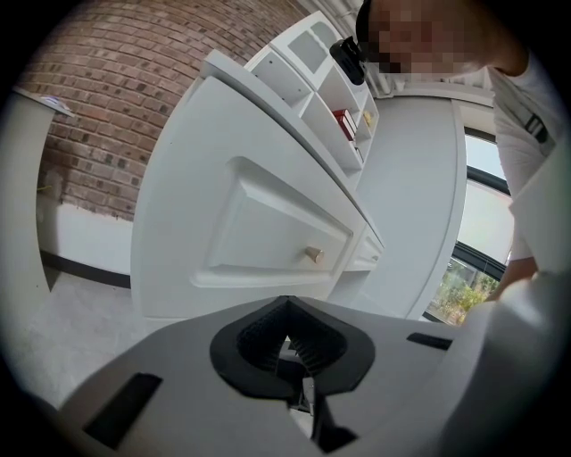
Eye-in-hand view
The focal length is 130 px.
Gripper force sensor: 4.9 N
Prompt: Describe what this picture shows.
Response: A fisheye view from a gripper shows white furniture with a knob and open shelves, a brick-patterned wall, and a person in a white top beside a window.

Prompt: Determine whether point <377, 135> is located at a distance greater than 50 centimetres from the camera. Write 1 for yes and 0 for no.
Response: 1

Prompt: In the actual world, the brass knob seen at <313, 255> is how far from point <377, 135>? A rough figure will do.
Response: 155 centimetres

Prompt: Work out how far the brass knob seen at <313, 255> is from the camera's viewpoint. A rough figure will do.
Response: 18 centimetres

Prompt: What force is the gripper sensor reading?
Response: 4.9 N

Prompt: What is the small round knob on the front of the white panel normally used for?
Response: pulling it open

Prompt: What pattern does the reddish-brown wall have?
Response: a brick pattern

